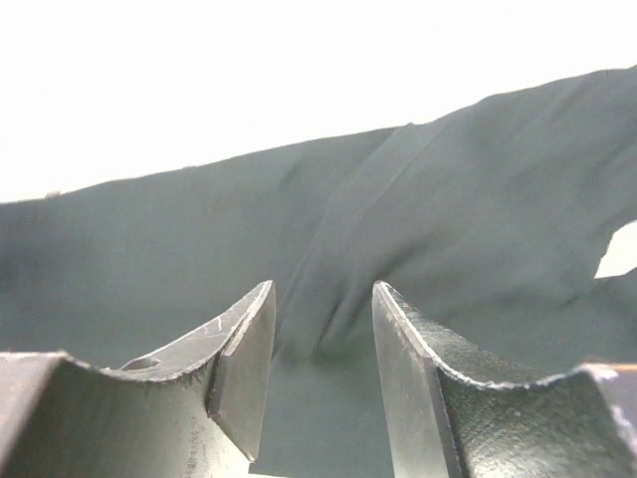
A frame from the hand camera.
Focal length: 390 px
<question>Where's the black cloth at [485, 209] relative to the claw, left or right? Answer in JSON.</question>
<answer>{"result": "right"}</answer>
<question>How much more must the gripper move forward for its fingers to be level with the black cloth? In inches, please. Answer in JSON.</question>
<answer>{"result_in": 3.6}</answer>
